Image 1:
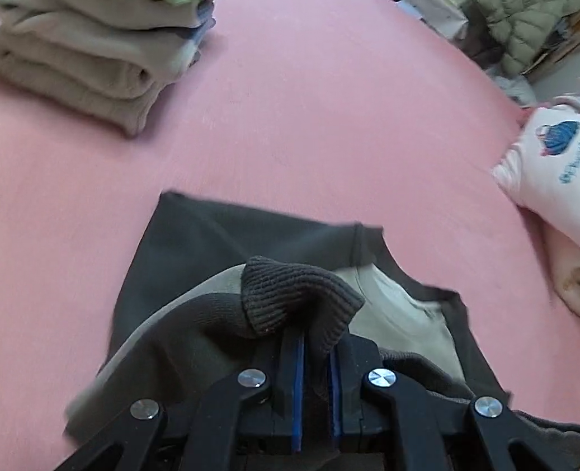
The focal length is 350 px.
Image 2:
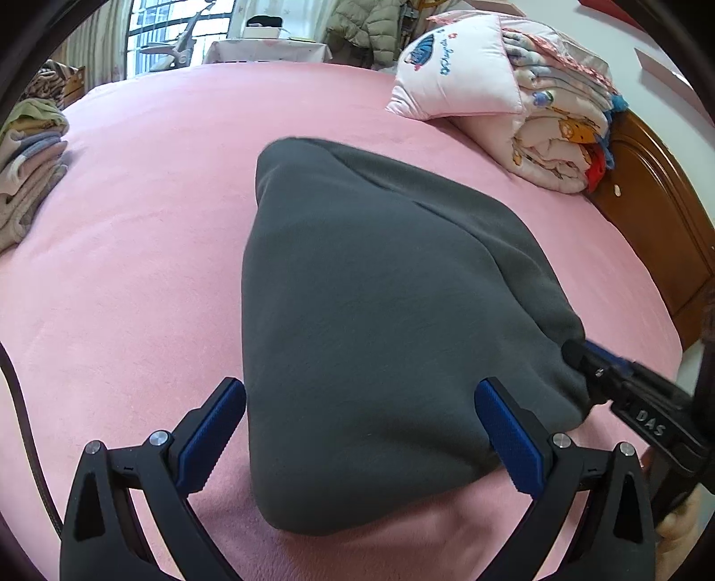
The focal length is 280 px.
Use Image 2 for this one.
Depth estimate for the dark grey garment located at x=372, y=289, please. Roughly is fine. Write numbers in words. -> One hundred thirty millimetres.
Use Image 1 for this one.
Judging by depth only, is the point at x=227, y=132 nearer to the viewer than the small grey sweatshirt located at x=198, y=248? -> Nope.
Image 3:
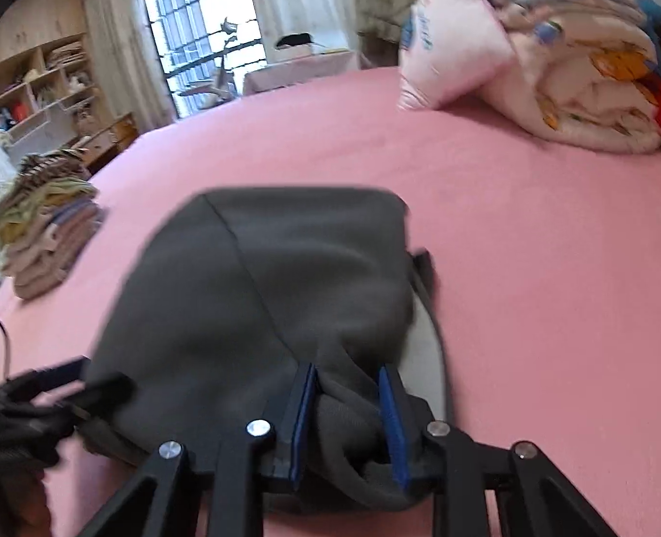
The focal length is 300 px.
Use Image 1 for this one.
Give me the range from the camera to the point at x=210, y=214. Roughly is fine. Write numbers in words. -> Three hundred twenty millimetres.
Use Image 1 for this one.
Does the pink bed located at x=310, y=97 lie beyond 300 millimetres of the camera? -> Yep.
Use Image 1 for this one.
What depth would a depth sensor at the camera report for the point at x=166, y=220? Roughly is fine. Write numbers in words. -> Two hundred ninety-four millimetres.
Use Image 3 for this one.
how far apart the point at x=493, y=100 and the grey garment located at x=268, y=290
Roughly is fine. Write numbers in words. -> Six hundred sixty-one millimetres.
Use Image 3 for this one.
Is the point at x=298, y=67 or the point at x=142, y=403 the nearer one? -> The point at x=142, y=403.
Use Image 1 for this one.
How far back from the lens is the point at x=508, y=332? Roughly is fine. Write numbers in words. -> Five hundred twenty-nine millimetres.
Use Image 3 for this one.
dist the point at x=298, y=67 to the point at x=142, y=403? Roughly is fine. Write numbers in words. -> One thousand seven hundred fifty millimetres.
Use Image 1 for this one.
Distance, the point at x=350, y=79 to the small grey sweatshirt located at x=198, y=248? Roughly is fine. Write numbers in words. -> Four hundred sixty-six millimetres.
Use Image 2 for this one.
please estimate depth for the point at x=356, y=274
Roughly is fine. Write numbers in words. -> One hundred thirty-two millimetres.
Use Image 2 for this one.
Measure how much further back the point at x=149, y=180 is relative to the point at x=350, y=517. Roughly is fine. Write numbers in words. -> One hundred thirty-eight millimetres.
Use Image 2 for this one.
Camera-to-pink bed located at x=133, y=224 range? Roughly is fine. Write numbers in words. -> One hundred eighty-eight millimetres.
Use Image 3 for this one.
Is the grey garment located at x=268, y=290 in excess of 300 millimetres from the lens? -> Nope.
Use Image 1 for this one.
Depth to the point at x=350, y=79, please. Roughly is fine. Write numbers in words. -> Five hundred ninety-four millimetres.
